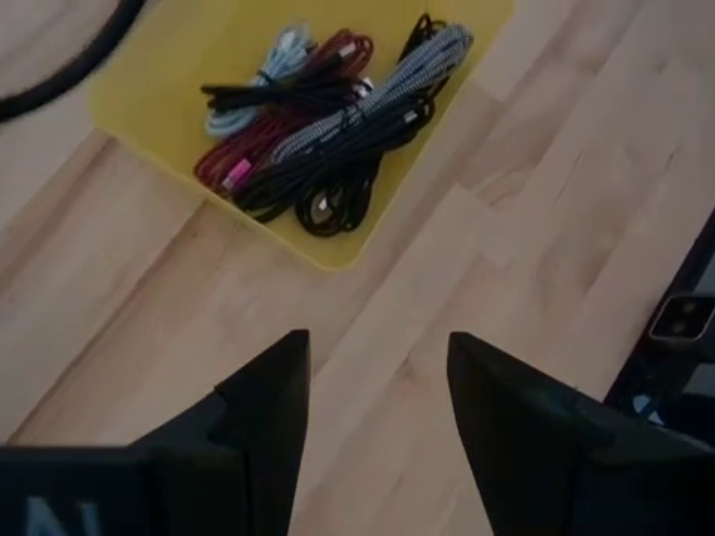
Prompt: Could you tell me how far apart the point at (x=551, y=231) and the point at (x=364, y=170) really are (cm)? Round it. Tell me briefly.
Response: Best guess: 17 centimeters.

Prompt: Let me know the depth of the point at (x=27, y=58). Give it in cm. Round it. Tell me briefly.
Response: Its depth is about 33 centimeters.

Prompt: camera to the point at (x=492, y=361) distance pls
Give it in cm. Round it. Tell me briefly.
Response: Close to 9 centimeters.

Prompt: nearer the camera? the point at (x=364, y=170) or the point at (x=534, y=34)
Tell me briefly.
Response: The point at (x=364, y=170) is nearer.

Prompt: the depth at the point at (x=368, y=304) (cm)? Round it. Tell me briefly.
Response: Approximately 36 centimeters.

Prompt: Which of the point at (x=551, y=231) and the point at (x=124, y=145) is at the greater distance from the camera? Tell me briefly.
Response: The point at (x=551, y=231) sits farther back.

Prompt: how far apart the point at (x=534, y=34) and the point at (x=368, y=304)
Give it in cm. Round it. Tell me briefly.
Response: roughly 27 centimeters

